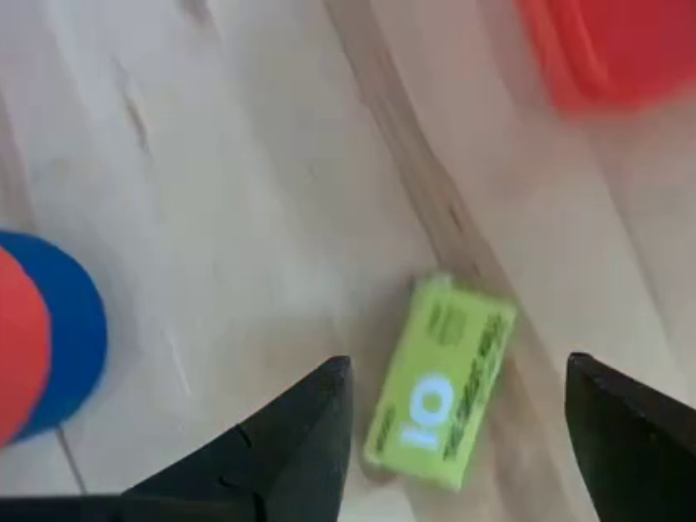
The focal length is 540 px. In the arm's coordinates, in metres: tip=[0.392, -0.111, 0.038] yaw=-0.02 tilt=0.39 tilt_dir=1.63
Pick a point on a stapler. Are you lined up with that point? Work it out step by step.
Stapler: at (441, 384)
Where the gripper would land: (464, 370)
Gap right in the picture ~ -0.006 m
Gap up in the picture ~ -0.003 m
Picture right, in the arm's axes = (cos(yaw), sin(yaw)) = (cos(-0.02), sin(-0.02)) = (1.000, -0.020)
Picture up, in the arm's axes = (-sin(yaw), cos(yaw)) = (0.020, 1.000)
Move = gap right * picture right + gap up * picture up = -0.006 * (1.000, -0.020) + (-0.003) * (0.020, 1.000) = (-0.006, -0.003) m
Goal = tip + move = (0.392, -0.111) + (-0.006, -0.003) = (0.386, -0.114) m
Distance to move = sqrt((-0.006)**2 + (-0.003)**2) = 0.007 m
Lined up (within 0.02 m)? 0.007 < 0.02, so yes
